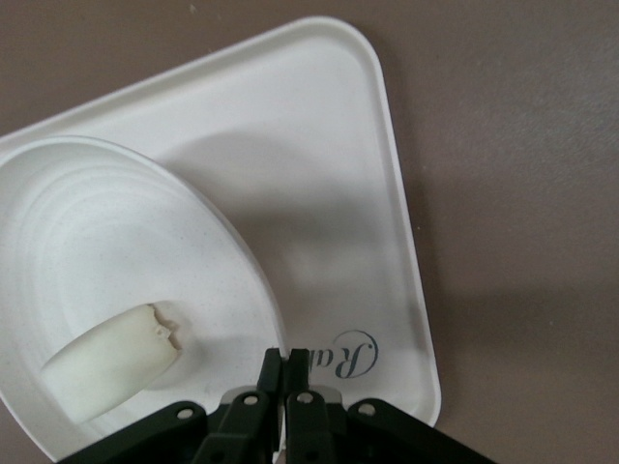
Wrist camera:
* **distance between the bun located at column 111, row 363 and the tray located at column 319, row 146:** 0.143 m
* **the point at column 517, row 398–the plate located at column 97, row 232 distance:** 0.224 m
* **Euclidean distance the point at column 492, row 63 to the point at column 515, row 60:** 0.009 m
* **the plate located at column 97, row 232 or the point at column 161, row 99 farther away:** The point at column 161, row 99
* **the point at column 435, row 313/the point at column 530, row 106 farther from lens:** The point at column 435, row 313
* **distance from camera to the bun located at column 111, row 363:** 0.169 m
